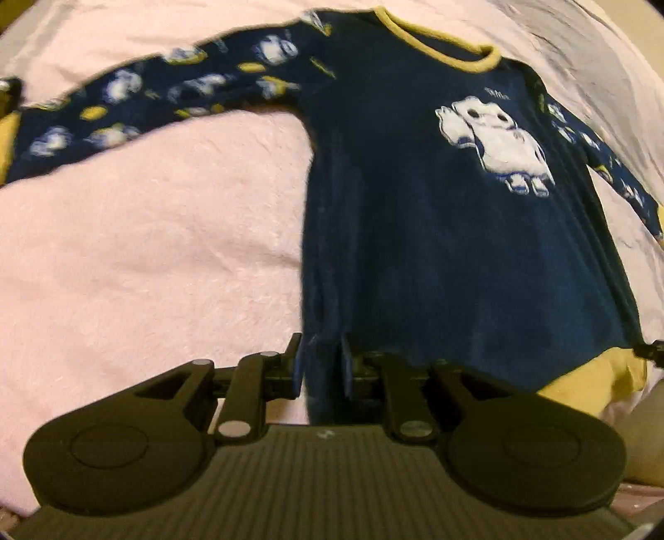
The offset in depth of the yellow collar @ (439, 50) relative to the surface at (365, 114) is 8 cm.
The surface at (406, 67) is more remote from the camera than the navy long-sleeved shirt @ (436, 249) by 8 cm.
The z-distance from the camera to the pink fluffy blanket @ (145, 249) is 21 cm.
distance from the pink fluffy blanket @ (145, 249) to the surface at (364, 118) is roughly 23 cm
